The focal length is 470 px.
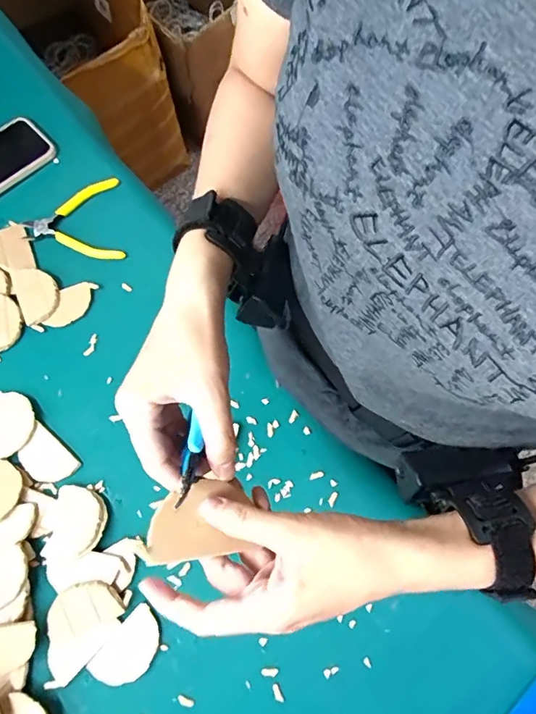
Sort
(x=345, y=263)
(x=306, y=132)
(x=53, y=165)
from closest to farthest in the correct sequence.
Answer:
(x=306, y=132)
(x=345, y=263)
(x=53, y=165)

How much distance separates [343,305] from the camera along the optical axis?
26.2 centimetres

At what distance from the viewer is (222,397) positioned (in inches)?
10.68

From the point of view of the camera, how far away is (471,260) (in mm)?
181

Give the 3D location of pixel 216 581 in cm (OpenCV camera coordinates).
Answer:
(-3.0, 13.0, 27.1)

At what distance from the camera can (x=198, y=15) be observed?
4.688 feet

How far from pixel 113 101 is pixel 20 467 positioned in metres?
0.905

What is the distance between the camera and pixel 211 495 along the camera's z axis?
0.278 meters

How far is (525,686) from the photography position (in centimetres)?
42.1

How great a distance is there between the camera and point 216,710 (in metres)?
0.422

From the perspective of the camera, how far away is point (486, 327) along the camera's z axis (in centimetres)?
18.8

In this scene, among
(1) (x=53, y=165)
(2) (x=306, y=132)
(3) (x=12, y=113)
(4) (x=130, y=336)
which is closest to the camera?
(2) (x=306, y=132)

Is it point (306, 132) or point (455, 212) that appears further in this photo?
point (306, 132)

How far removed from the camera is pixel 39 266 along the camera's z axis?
54.4cm

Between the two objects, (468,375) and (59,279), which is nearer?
(468,375)

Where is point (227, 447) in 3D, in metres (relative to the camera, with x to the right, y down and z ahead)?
(-0.023, 0.053, 0.272)

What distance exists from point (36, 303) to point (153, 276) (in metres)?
0.133

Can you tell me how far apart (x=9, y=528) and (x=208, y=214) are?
1.190ft

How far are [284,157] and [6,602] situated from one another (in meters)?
0.453

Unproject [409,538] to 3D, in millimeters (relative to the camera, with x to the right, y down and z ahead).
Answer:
(77, 98, 253)

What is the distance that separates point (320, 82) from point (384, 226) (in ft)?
0.207

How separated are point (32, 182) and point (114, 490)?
1.284 ft

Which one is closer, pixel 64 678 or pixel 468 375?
pixel 468 375
